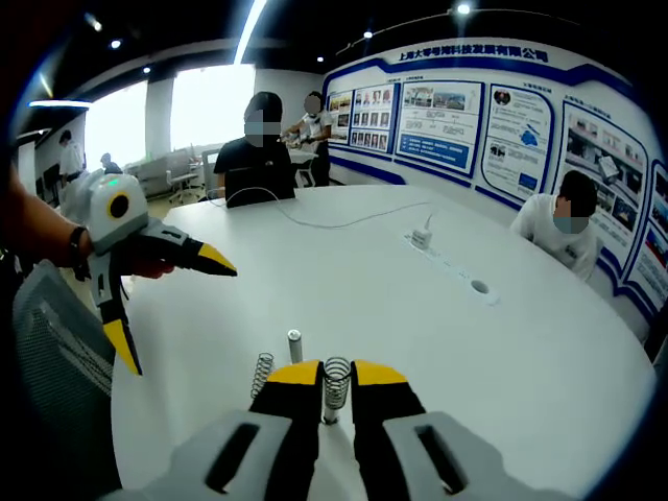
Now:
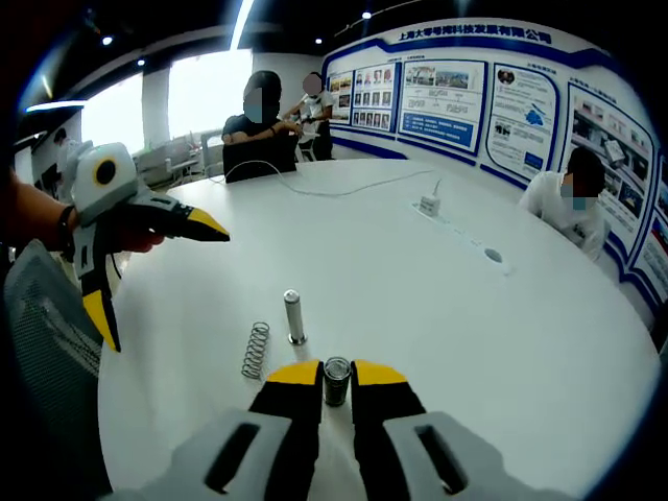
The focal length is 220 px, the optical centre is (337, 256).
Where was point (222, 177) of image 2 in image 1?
[223, 201]
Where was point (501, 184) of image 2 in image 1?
[495, 205]
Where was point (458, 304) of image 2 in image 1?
[442, 336]
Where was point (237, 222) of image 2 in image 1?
[239, 250]
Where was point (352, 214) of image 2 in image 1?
[347, 247]
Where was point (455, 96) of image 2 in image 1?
[452, 118]
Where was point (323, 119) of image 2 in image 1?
[321, 139]
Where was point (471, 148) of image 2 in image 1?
[466, 170]
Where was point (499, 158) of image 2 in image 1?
[494, 179]
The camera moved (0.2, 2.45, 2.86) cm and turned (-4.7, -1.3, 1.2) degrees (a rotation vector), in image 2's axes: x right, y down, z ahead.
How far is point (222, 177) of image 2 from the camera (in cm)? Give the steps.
Match in image 1: (223, 201)
Lens distortion: too large to triangulate
Depth by eye ≈ 61.7 cm
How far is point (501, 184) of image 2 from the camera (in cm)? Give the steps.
Match in image 1: (495, 205)
Lens distortion: too large to triangulate
Depth by eye ≈ 158.0 cm
